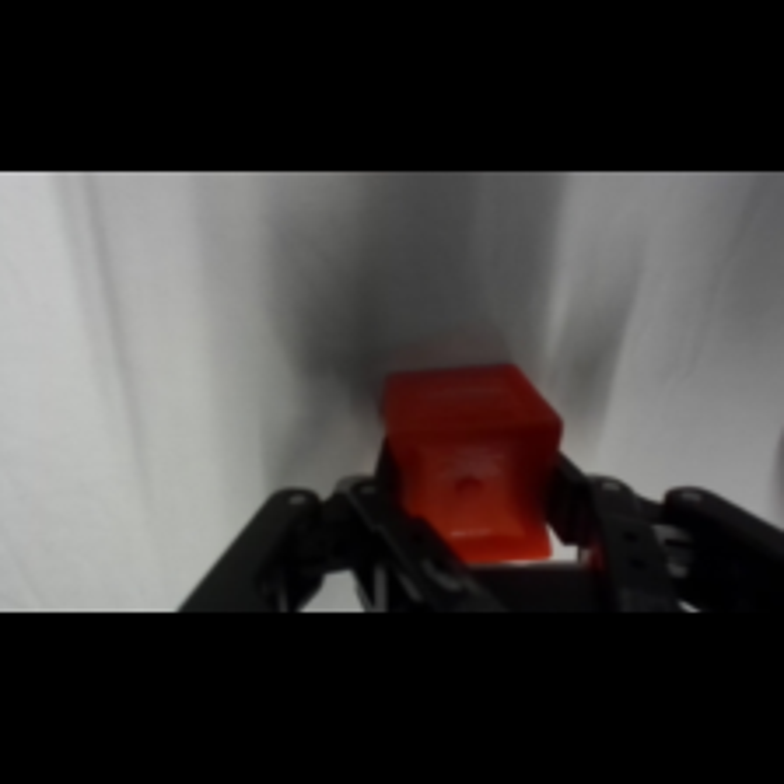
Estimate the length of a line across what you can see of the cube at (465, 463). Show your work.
Real size ≈ 4.7 cm
Edge pixels: (397, 463), (551, 463)
Size in the image = 551 − 397 = 154 px
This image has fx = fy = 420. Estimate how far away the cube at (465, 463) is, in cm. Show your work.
Depth = focal length × real size ÷ size in the image = 420 × 4.7 ÷ 154 = 12.8 cm
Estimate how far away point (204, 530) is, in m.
0.21
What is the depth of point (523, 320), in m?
0.17
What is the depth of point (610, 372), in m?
0.17
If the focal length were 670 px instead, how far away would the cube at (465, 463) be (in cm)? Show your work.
Depth = focal length × real size ÷ size in the image = 670 × 4.7 ÷ 154 = 20.4 cm
